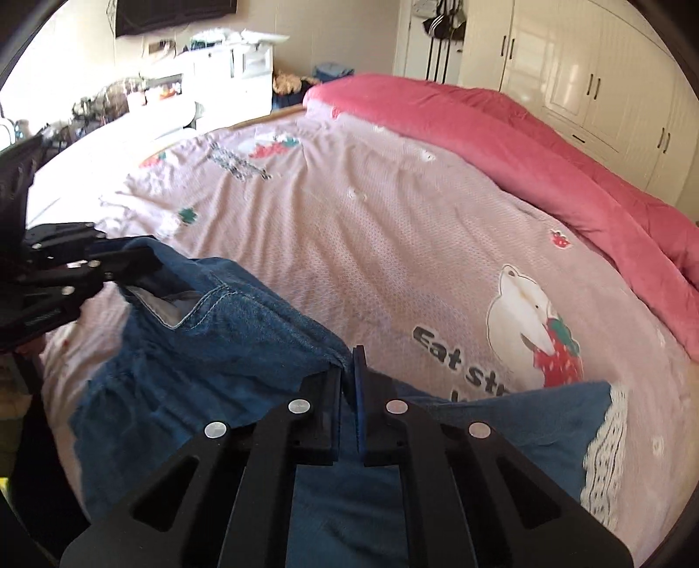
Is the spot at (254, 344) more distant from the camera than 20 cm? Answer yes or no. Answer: no
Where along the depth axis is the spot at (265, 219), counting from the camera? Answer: roughly 32.9 cm
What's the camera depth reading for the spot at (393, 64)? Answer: roughly 234.3 cm
